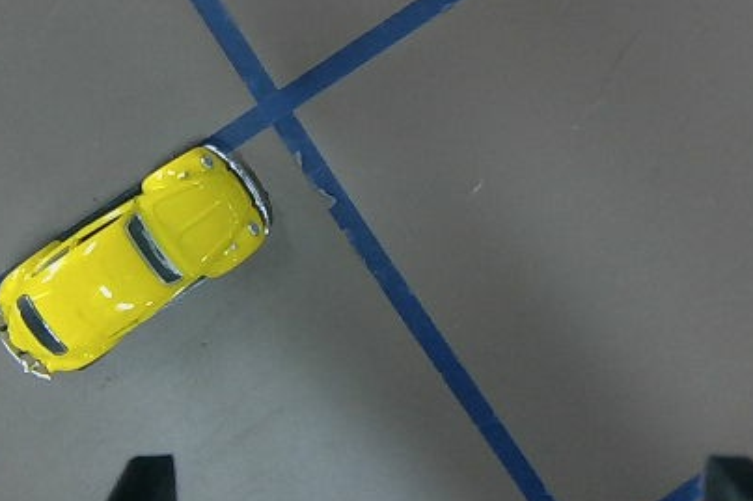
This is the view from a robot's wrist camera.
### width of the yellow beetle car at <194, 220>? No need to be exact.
~4 cm

